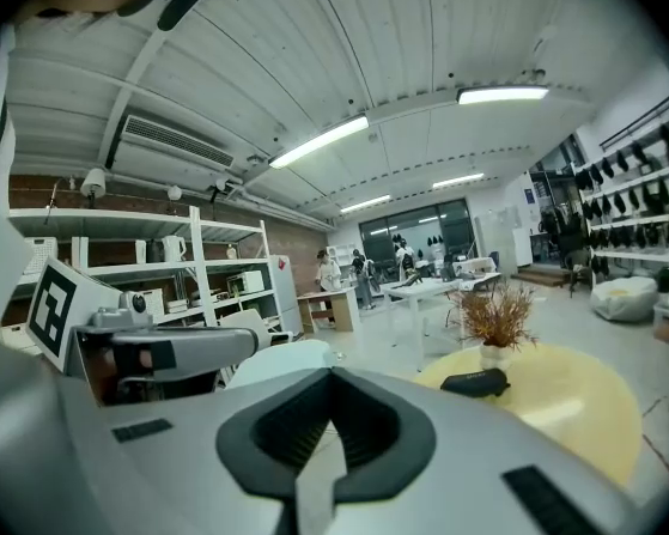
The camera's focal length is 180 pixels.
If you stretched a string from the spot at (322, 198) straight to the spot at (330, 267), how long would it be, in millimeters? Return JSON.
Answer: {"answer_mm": 1789}
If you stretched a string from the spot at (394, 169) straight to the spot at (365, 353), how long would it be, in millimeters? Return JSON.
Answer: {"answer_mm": 3368}
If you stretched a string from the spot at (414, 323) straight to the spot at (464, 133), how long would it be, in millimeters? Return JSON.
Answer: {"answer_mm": 3084}
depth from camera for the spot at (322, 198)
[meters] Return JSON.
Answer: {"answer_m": 4.048}
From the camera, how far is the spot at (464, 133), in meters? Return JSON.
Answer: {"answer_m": 2.167}
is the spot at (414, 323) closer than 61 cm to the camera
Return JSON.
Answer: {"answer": false}
